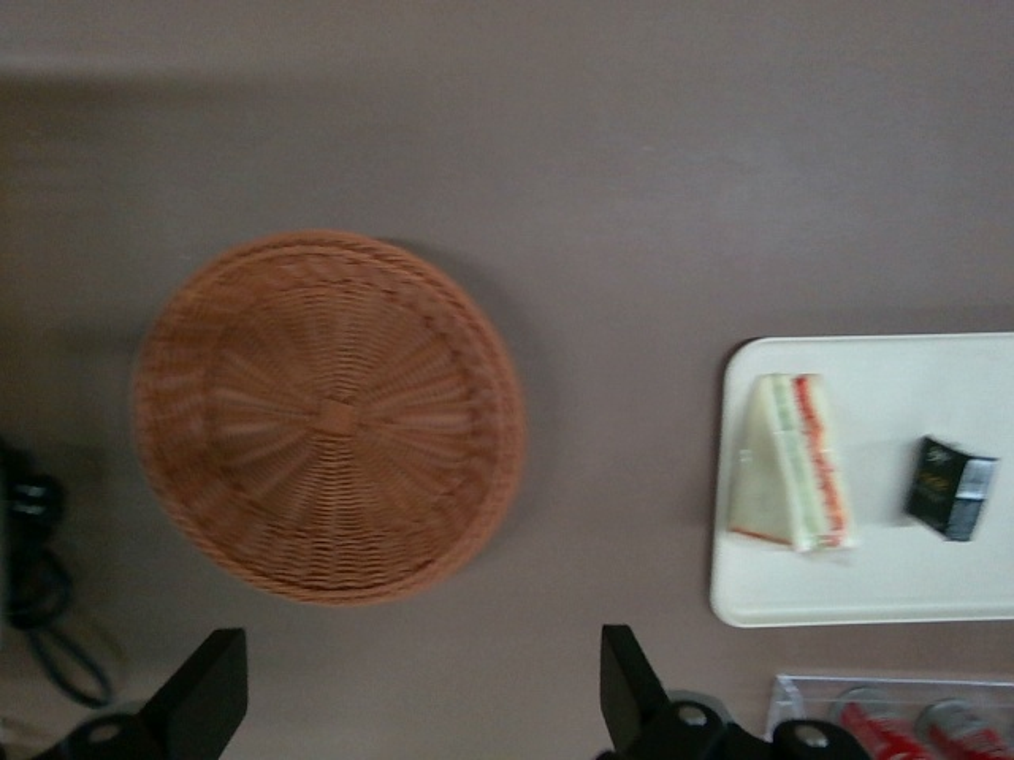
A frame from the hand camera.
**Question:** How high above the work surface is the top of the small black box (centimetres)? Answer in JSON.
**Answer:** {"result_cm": 6.3}

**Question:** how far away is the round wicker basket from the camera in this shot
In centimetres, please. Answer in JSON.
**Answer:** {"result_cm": 50.4}

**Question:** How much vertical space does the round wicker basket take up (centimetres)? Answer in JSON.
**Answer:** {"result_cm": 5.3}

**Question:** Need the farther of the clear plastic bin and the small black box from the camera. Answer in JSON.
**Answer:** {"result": "clear plastic bin"}

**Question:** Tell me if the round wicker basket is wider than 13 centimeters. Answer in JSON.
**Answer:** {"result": true}

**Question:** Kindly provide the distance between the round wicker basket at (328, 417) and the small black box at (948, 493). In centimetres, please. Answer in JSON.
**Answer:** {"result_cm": 50.0}

